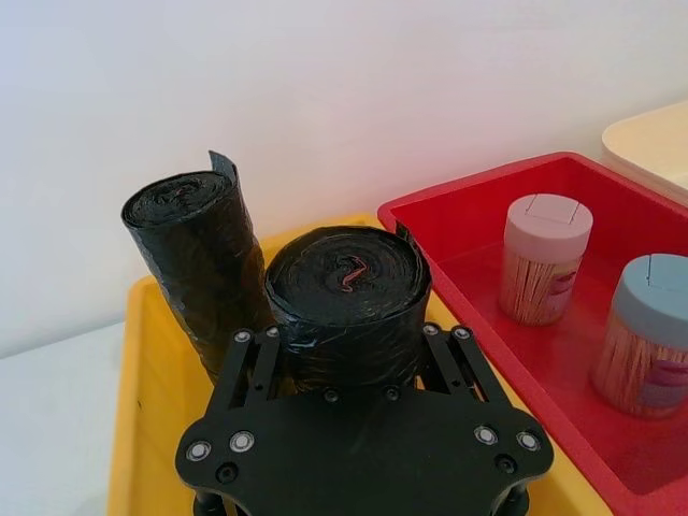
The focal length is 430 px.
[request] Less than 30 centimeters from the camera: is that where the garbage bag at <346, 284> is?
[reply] Yes
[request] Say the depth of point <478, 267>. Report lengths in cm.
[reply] 37
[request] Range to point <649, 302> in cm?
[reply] 20
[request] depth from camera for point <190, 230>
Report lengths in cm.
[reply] 17
